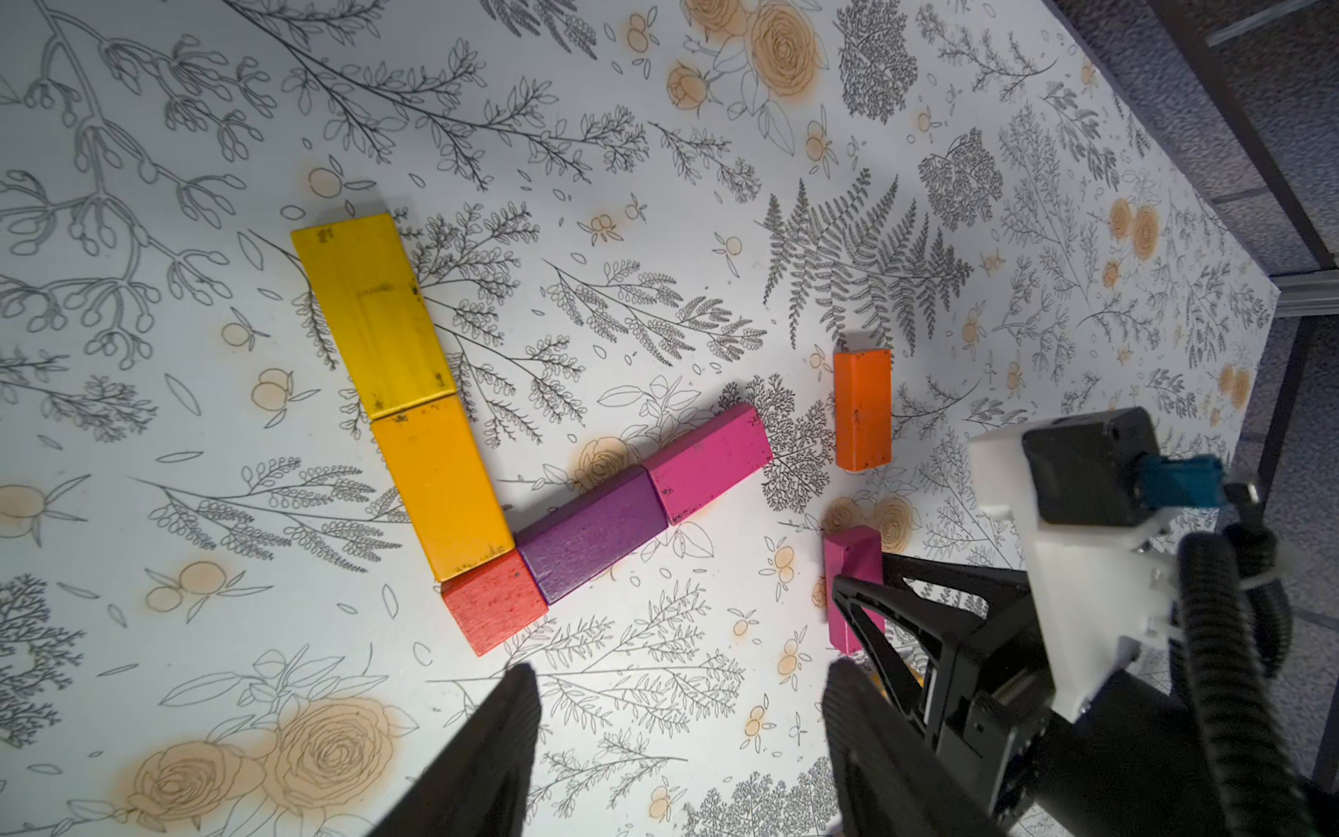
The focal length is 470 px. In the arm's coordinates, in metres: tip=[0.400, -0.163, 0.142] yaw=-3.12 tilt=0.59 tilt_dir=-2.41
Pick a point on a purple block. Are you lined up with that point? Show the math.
Purple block: at (589, 533)
Spot straight below the gripper: (555, 525)
Gap right in the image ≈ 0.014 m
Gap up in the image ≈ -0.005 m
Image right, in the arm's axes = (cos(yaw), sin(yaw)) = (cos(-3.12), sin(-3.12)) = (-1.000, -0.022)
Image up, in the arm's axes = (-sin(yaw), cos(yaw)) = (0.022, -1.000)
Move = gap right · image right + gap up · image up = 0.014 · (-1.000, -0.022) + (-0.005) · (0.022, -1.000) = (-0.014, 0.005) m
New position = tip + move = (0.400, -0.163) + (-0.014, 0.005) = (0.386, -0.158) m
Length of the move = √((-0.014)² + 0.005²) = 0.015 m
Lined up (within 0.02 m)? 0.015 < 0.02, so yes
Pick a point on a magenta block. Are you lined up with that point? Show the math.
Magenta block: at (706, 462)
Spot straight below the gripper: (555, 525)
Gap right in the image ≈ 0.068 m
Gap up in the image ≈ 0.019 m
Image right, in the arm's axes = (cos(yaw), sin(yaw)) = (cos(-3.12), sin(-3.12)) = (-1.000, -0.022)
Image up, in the arm's axes = (-sin(yaw), cos(yaw)) = (0.022, -1.000)
Move = gap right · image right + gap up · image up = 0.068 · (-1.000, -0.022) + 0.019 · (0.022, -1.000) = (-0.068, -0.020) m
New position = tip + move = (0.400, -0.163) + (-0.068, -0.020) = (0.332, -0.183) m
Length of the move = √((-0.068)² + (-0.020)²) = 0.071 m
Lined up (within 0.02 m)? 0.071 ≥ 0.02, so no
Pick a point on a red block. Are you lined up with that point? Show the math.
Red block: at (494, 600)
Spot straight below the gripper: (555, 525)
Gap right in the image ≈ -0.025 m
Gap up in the image ≈ -0.024 m
Image right, in the arm's axes = (cos(yaw), sin(yaw)) = (cos(-3.12), sin(-3.12)) = (-1.000, -0.022)
Image up, in the arm's axes = (-sin(yaw), cos(yaw)) = (0.022, -1.000)
Move = gap right · image right + gap up · image up = -0.025 · (-1.000, -0.022) + (-0.024) · (0.022, -1.000) = (0.024, 0.025) m
New position = tip + move = (0.400, -0.163) + (0.024, 0.025) = (0.424, -0.138) m
Length of the move = √(0.024² + 0.025²) = 0.035 m
Lined up (within 0.02 m)? 0.035 ≥ 0.02, so no
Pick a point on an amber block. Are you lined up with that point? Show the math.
Amber block: at (441, 487)
Spot straight below the gripper: (555, 525)
Gap right in the image ≈ -0.041 m
Gap up in the image ≈ 0.019 m
Image right, in the arm's axes = (cos(yaw), sin(yaw)) = (cos(-3.12), sin(-3.12)) = (-1.000, -0.022)
Image up, in the arm's axes = (-sin(yaw), cos(yaw)) = (0.022, -1.000)
Move = gap right · image right + gap up · image up = -0.041 · (-1.000, -0.022) + 0.019 · (0.022, -1.000) = (0.041, -0.018) m
New position = tip + move = (0.400, -0.163) + (0.041, -0.018) = (0.441, -0.181) m
Length of the move = √(0.041² + (-0.018)²) = 0.045 m
Lined up (within 0.02 m)? 0.045 ≥ 0.02, so no
